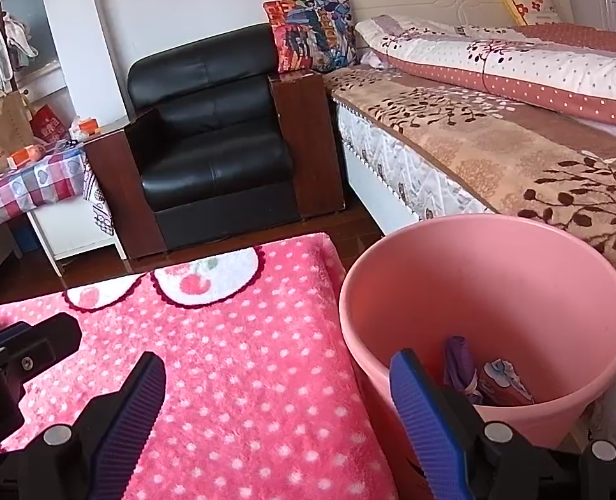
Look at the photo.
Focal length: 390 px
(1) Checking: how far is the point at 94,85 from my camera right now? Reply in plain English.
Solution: The point at 94,85 lies at roughly 168.2 cm from the camera.
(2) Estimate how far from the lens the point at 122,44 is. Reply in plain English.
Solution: The point at 122,44 sits 168.7 cm from the camera.
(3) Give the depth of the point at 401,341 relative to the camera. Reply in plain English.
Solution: Seen from the camera, the point at 401,341 lies at a depth of 35.8 cm.
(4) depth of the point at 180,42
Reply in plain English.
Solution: From the lens, the point at 180,42 is about 172.7 cm away.
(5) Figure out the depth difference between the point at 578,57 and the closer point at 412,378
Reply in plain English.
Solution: The depth offset of the point at 578,57 relative to the point at 412,378 is 40.4 cm.
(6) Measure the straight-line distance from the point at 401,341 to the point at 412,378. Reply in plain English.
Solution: In the real scene, the point at 401,341 and the point at 412,378 are separated by 26.9 cm, point to point.
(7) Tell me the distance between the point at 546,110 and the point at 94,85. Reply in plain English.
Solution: The real-world distance between the point at 546,110 and the point at 94,85 is approximately 195.9 cm.
